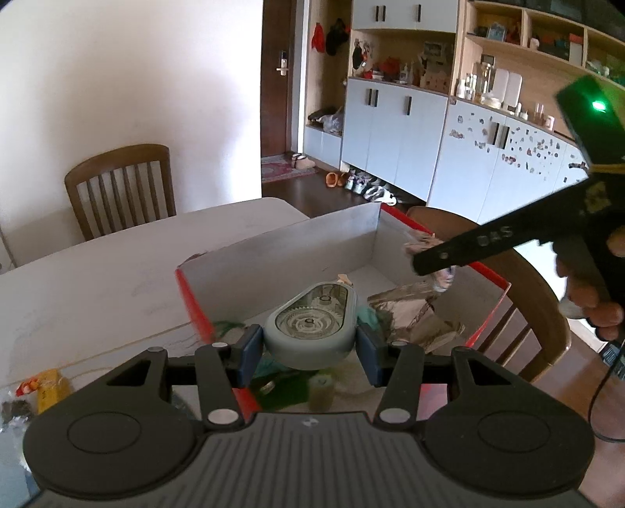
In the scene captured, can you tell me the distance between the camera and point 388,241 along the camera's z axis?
39.9 cm

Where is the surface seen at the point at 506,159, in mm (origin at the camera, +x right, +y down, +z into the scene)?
(1138, -583, 1349)

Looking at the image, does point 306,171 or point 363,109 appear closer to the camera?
point 363,109

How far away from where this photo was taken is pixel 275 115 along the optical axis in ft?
9.186

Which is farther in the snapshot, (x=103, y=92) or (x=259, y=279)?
(x=103, y=92)

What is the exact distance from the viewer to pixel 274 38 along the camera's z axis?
227.8 cm

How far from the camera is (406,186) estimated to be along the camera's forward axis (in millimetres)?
2077

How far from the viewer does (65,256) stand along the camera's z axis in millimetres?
416

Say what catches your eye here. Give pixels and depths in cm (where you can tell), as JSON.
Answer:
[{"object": "red box", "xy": [195, 301]}, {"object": "grey-green correction tape dispenser", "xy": [312, 326], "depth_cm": 14.0}]

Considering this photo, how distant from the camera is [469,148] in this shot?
1.529 meters

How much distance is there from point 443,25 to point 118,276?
82.99 inches

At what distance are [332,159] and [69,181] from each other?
2.297 metres

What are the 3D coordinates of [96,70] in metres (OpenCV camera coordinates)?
(-0.781, -0.692, 0.673)

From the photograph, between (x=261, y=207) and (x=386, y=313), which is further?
(x=261, y=207)

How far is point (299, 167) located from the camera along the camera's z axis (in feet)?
9.212

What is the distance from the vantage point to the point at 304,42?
229.0 centimetres

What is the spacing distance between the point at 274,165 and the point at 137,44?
2147 mm

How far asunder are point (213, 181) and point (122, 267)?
92.0 centimetres
